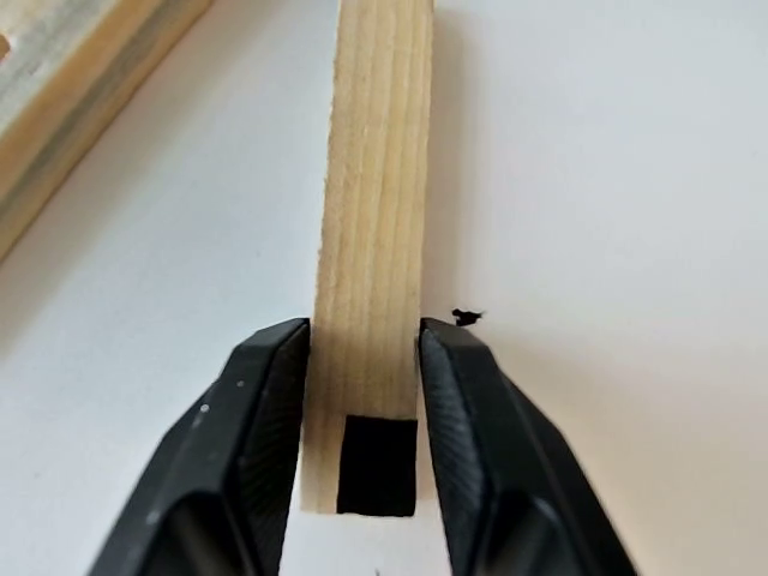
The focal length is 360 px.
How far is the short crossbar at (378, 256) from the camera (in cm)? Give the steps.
Actual size ≈ 2.7 cm
Edges: (320, 255), (422, 258)
Size in pixels = √((422 - 320)² + (258 - 255)²) = 102 px
Depth = focal length · actual size / size in pixels = 360 · 2.7 / 102 = 9.5 cm
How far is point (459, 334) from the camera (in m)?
0.083
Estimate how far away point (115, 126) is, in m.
0.122
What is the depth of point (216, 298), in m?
0.112
